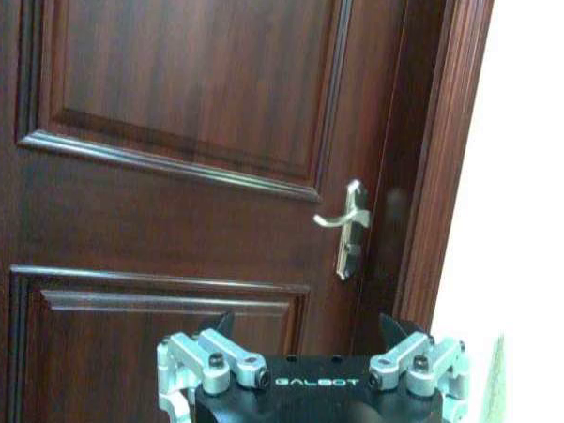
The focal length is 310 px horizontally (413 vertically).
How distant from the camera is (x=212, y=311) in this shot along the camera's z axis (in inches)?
19.78

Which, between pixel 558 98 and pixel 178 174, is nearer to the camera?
pixel 178 174

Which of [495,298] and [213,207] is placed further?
[495,298]

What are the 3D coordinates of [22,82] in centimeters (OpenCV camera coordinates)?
(-31.8, -11.9, 38.6)

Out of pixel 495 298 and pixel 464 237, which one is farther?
pixel 495 298

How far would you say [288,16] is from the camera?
483mm

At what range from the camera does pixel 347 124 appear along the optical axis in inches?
21.27

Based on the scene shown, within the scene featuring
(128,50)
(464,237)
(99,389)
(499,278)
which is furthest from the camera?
(499,278)

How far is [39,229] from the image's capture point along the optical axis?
0.411 meters

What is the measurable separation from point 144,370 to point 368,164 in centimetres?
45.9

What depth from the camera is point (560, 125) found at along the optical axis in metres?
0.599

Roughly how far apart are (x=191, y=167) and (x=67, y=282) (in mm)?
207

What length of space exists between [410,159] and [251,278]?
30.7 cm

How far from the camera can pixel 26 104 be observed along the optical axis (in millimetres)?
390

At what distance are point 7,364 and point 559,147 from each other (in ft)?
3.247

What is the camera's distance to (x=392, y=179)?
53.8cm

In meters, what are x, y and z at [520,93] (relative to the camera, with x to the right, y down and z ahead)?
(0.439, -0.163, 0.548)

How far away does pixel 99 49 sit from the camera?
40.8cm

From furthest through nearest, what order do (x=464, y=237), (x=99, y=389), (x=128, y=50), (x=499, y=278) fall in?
(x=499, y=278) > (x=464, y=237) > (x=99, y=389) > (x=128, y=50)

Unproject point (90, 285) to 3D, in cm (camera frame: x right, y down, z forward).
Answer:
(-27.2, 7.9, 43.9)

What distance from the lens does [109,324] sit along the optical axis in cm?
45.3

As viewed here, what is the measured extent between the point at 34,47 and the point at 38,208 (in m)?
0.150

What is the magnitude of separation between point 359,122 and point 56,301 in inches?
20.23
